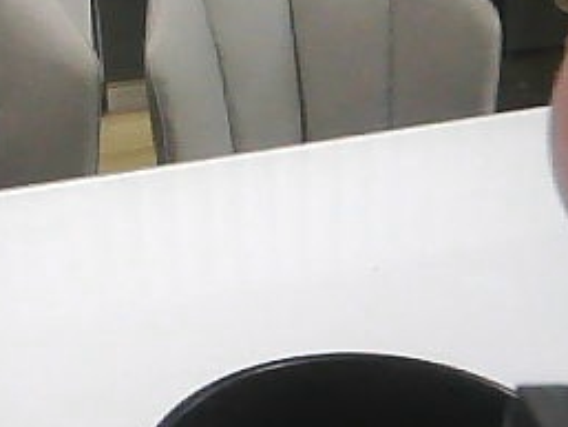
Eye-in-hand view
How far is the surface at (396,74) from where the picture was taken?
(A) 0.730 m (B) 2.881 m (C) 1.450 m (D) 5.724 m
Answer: C
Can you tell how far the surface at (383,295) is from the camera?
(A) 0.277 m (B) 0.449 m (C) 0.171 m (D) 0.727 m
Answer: D
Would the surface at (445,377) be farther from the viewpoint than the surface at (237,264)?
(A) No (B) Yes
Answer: A
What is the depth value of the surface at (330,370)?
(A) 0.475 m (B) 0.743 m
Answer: A
